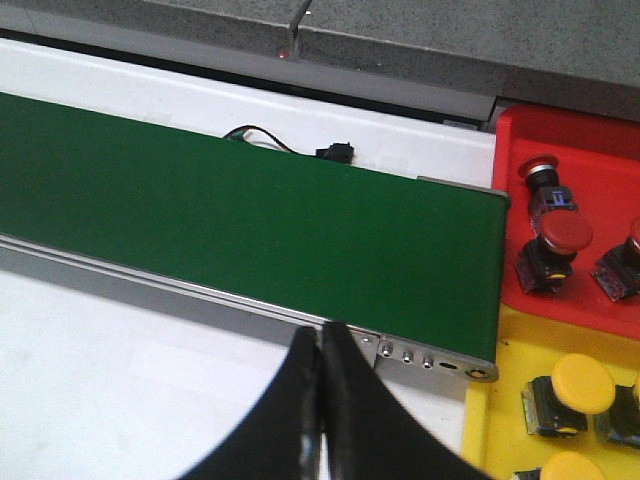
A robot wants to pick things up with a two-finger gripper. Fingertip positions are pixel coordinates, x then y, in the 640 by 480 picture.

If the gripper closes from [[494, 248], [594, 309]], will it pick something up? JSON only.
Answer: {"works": false, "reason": "slips"}

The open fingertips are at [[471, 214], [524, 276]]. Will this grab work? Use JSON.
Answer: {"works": false, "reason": "misses"}

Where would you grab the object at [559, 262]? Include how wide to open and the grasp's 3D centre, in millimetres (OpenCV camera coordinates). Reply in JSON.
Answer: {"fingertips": [[517, 231], [587, 271]], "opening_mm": 60, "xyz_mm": [192, 18, 405]}

